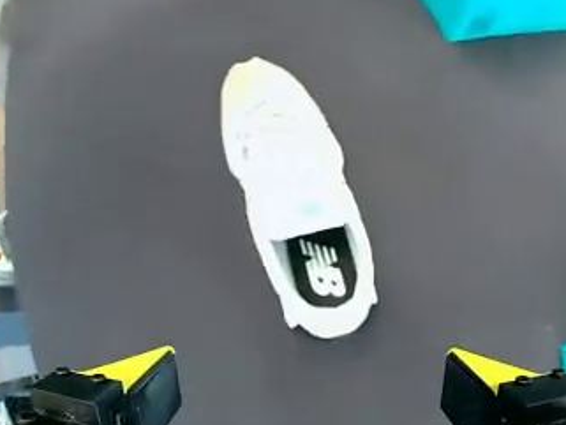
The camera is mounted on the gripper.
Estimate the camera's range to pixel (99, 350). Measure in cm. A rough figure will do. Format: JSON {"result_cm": 38}
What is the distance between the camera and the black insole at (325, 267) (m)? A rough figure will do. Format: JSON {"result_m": 0.34}
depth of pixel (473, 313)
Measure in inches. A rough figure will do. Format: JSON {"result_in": 14}
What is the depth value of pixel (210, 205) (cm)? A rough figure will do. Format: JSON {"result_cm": 40}
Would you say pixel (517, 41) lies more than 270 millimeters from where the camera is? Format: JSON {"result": true}
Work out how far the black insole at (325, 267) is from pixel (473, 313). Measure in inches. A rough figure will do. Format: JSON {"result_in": 7}
